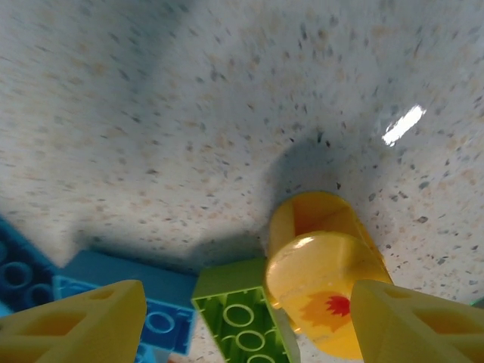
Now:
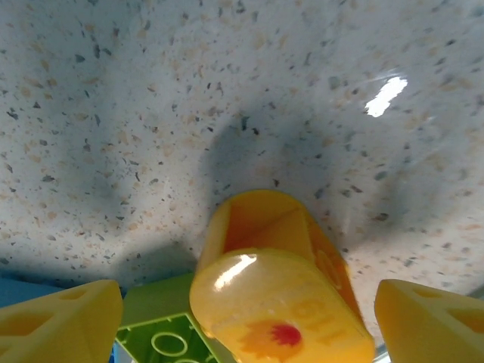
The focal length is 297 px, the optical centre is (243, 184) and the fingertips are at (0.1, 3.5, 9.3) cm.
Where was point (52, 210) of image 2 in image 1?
[148, 197]
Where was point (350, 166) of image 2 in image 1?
[400, 176]
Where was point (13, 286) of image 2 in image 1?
[99, 259]
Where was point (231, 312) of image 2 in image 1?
[297, 284]
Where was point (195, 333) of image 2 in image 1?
[261, 307]
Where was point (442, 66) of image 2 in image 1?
[480, 102]
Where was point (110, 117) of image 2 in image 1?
[214, 126]
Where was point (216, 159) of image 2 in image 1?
[292, 164]
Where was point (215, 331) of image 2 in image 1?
[282, 301]
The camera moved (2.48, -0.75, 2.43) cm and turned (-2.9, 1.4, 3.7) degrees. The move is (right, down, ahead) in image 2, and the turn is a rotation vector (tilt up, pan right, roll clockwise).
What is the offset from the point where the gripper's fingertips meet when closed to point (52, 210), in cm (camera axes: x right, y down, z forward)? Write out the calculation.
Match in image 1: (148, 197)
Lens distortion: small
With the camera's turn undone = (148, 197) rotated by (2.9, -1.4, -3.7) degrees = (141, 188)
Shift in x = 141 - 52 = 89 px
Pixels from centre = 141 - 243 = -102 px
Depth = (focal length * move right - pixels from centre * move ahead) / shift = (297 * 2.48 - (-102) * 2.43) / 89 = (736.56 - (-247.86)) / 89 = 984.42 / 89 = 11.1 cm
Right of the camera = (x - centre x) * depth / focal length = (52 - 243) * 11.1 / 297 = -7.1 cm
Down from the camera = (y - centre y) * depth / focal length = (210 - 184) * 11.1 / 297 = 1.0 cm
From the fingertips = (right, down, depth) - fingertips = (-7.1, 1.0, 11.1) - (0.1, 3.5, 9.3) = (-7.2, -2.5, 1.8) cm
Would the fingertips close on that exact spot? no
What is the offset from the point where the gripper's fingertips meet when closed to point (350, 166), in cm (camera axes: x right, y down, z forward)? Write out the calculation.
Match in image 1: (400, 176)
Lens distortion: small
With the camera's turn undone = (400, 176) rotated by (2.9, -1.4, -3.7) degrees = (390, 151)
Shift in x = 390 - 350 = 40 px
Pixels from centre = 390 - 243 = 147 px
Depth = (focal length * move right - pixels from centre * move ahead) / shift = (297 * 2.48 - 147 * 2.43) / 40 = (736.56 - 357.21) / 40 = 379.35 / 40 = 9.5 cm
Right of the camera = (x - centre x) * depth / focal length = (350 - 243) * 9.5 / 297 = 3.4 cm
Down from the camera = (y - centre y) * depth / focal length = (166 - 184) * 9.5 / 297 = -0.6 cm
From the fingertips = (right, down, depth) - fingertips = (3.4, -0.6, 9.5) - (0.1, 3.5, 9.3) = (3.3, -4.1, 0.2) cm
Would the fingertips close on that exact spot? no
